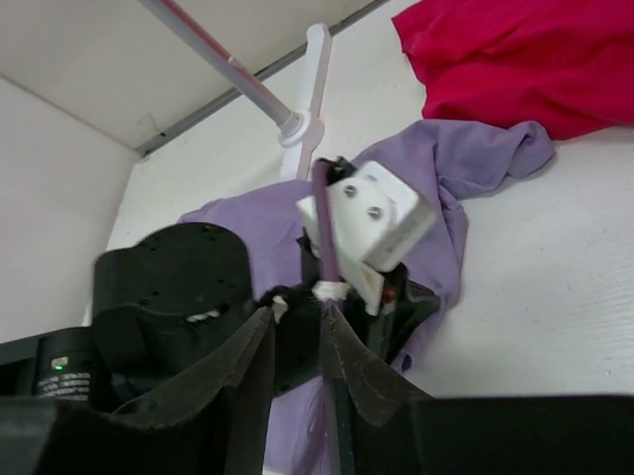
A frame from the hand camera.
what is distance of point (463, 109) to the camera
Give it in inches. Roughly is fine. About 16 in.
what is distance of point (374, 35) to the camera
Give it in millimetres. About 614 mm.
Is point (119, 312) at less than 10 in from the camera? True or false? True.
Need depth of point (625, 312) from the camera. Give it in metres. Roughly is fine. About 0.29 m.
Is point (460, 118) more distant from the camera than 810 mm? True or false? False.
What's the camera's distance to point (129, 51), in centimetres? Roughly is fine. About 81 cm.
